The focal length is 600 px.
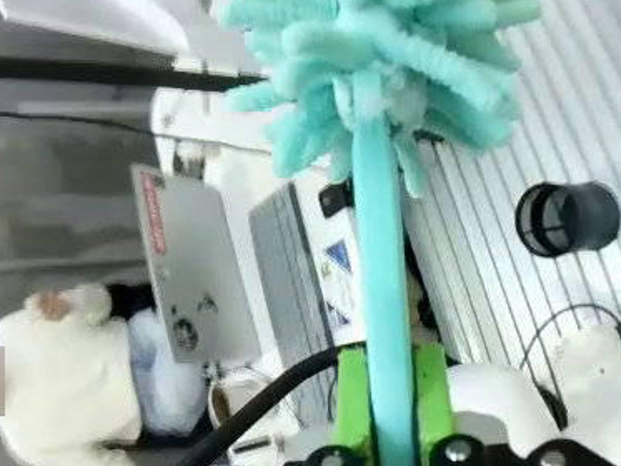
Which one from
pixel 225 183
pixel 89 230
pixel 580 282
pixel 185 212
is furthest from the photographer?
pixel 89 230

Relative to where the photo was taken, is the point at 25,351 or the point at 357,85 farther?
the point at 25,351

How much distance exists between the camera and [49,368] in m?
1.493

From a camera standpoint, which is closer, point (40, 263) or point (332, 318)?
point (332, 318)

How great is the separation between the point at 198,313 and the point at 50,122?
7.261 ft

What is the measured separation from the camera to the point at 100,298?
5.343 feet

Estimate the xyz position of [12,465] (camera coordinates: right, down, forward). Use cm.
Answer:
(-114.0, 87.5, 196.9)

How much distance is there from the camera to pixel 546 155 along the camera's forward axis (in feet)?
2.265

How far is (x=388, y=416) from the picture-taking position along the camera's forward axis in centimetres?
12.3

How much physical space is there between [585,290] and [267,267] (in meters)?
0.522

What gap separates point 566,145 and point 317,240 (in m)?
0.392

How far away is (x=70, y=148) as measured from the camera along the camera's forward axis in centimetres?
279.9

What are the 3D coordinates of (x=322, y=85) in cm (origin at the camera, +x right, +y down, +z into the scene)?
(0.2, -3.5, 14.0)

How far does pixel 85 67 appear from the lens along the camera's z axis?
1.420ft

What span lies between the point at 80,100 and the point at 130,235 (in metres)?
0.769

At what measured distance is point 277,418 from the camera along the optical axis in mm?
1019

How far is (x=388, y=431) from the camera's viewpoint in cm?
12.2

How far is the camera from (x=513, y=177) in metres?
0.734

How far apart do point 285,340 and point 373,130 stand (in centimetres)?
86.1

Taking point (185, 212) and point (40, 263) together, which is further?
point (40, 263)

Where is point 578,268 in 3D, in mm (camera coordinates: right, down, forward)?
(314, 45, 659)

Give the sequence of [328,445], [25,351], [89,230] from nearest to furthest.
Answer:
[328,445], [25,351], [89,230]

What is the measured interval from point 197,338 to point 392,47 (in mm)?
861
